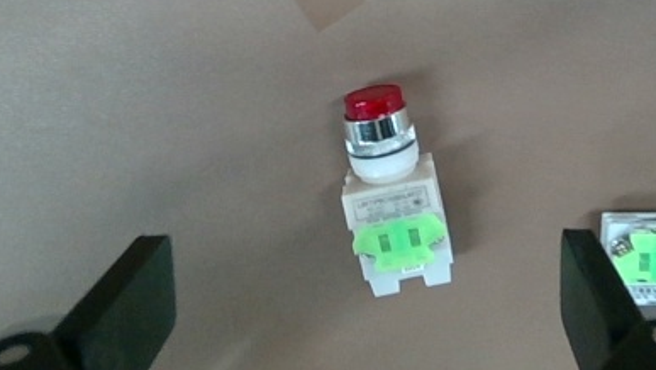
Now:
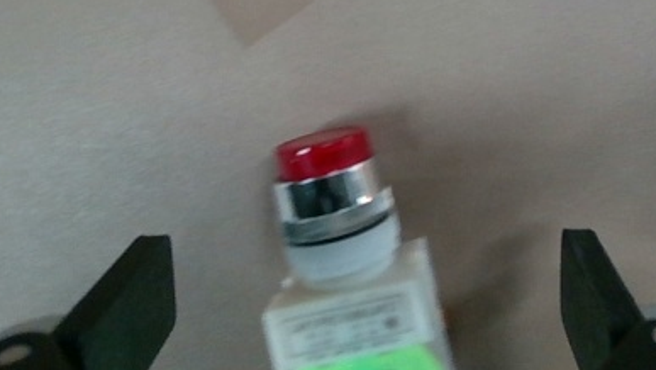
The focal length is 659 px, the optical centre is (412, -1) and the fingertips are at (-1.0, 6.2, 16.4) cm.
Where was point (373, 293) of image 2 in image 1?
[406, 186]
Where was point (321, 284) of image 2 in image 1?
[374, 180]
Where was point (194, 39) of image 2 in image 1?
[283, 25]
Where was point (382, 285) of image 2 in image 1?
[411, 181]
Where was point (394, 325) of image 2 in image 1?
[418, 203]
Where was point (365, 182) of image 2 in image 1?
[400, 122]
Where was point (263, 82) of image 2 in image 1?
[329, 54]
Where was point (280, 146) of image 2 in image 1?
[345, 97]
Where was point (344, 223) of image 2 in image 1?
[387, 147]
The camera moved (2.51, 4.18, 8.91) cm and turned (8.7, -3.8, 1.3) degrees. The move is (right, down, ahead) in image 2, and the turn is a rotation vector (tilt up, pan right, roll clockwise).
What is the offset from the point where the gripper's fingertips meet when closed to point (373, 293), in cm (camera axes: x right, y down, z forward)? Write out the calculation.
Match in image 1: (406, 186)
Lens distortion: small
Without the rotation = (406, 186) rotated by (-8.7, 3.8, -1.3) degrees = (456, 300)
Parallax in x = 456 − 373 = 83 px
Pixels from centre = 456 − 412 = 44 px
Depth = (focal length × move right − pixels from centre × move ahead) / parallax = (659 × 2.51 − 44 × 8.91) / 83 = (1654.09 − 392.04) / 83 = 1262.05 / 83 = 15.2 cm
Right of the camera = (x − centre x) × depth / focal length = (373 − 412) × 15.2 / 659 = -0.9 cm
Down from the camera = (y − centre y) × depth / focal length = (293 − (-1)) × 15.2 / 659 = 6.8 cm
Offset = (right, down, depth) − fingertips = (-0.9, 6.8, 15.2) − (-1.0, 6.2, 16.4) = (0.1, 0.6, -1.2) cm
Would the fingertips close on that exact spot? yes
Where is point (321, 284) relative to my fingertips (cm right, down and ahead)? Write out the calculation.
Match in image 1: (374, 180)
Lens distortion: small
Without the rotation = (374, 180) rotated by (-8.7, 3.8, -1.3) degrees = (422, 293)
Parallax in x = 422 − 321 = 101 px
Pixels from centre = 422 − 412 = 10 px
Depth = (focal length × move right − pixels from centre × move ahead) / parallax = (659 × 2.51 − 10 × 8.91) / 101 = (1654.09 − 89.1) / 101 = 1564.99 / 101 = 15.5 cm
Right of the camera = (x − centre x) × depth / focal length = (321 − 412) × 15.5 / 659 = -2.1 cm
Down from the camera = (y − centre y) × depth / focal length = (284 − (-1)) × 15.5 / 659 = 6.7 cm
Offset = (right, down, depth) − fingertips = (-2.1, 6.7, 15.5) − (-1.0, 6.2, 16.4) = (-1.1, 0.5, -0.9) cm
Would the fingertips close on that exact spot? yes
